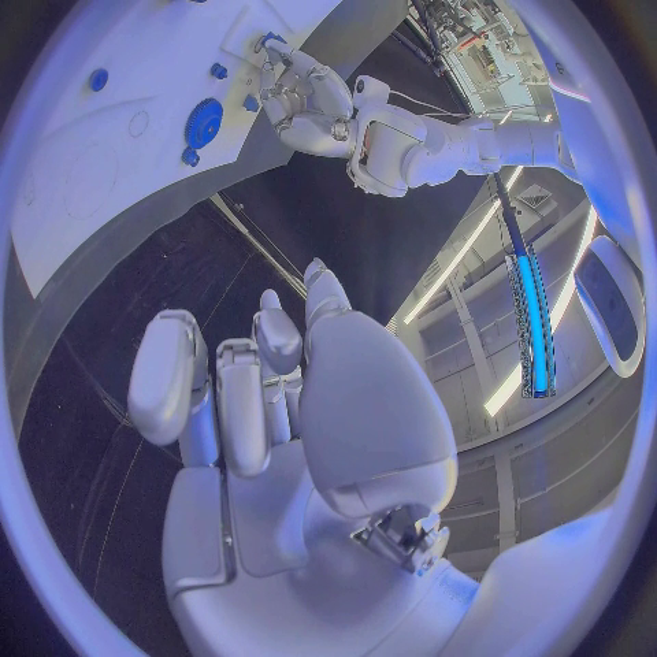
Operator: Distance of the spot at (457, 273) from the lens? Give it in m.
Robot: The spot at (457, 273) sits about 2.62 metres away.
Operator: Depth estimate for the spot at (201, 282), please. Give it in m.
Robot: Estimated at 0.70 metres.
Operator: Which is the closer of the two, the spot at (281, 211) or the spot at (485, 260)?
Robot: The spot at (281, 211) is closest.
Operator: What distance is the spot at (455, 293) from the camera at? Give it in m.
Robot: Depth: 2.41 metres.
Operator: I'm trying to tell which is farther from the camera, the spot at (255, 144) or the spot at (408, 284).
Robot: Probably the spot at (408, 284).
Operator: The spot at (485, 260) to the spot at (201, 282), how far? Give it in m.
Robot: About 3.86 metres, straight-line.
